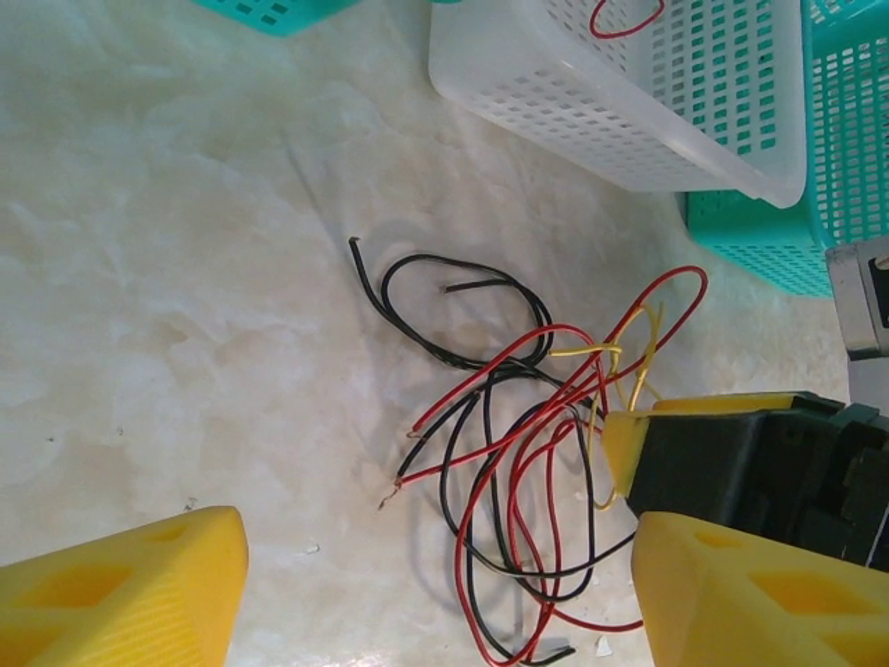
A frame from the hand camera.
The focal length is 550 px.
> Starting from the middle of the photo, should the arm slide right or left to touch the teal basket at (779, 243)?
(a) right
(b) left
(a) right
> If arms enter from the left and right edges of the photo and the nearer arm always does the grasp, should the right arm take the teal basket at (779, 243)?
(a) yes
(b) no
(a) yes
